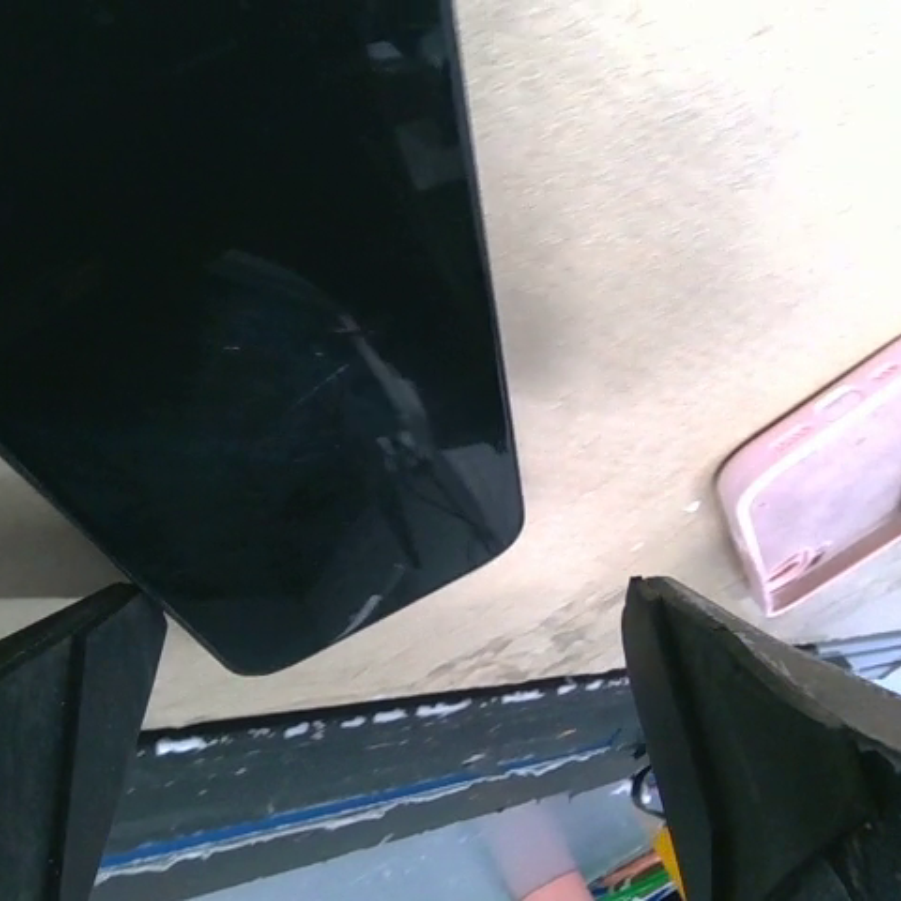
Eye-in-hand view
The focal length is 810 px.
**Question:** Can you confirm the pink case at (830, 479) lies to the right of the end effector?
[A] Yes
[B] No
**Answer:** [A] Yes

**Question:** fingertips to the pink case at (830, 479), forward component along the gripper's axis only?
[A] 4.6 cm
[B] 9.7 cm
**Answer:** [B] 9.7 cm

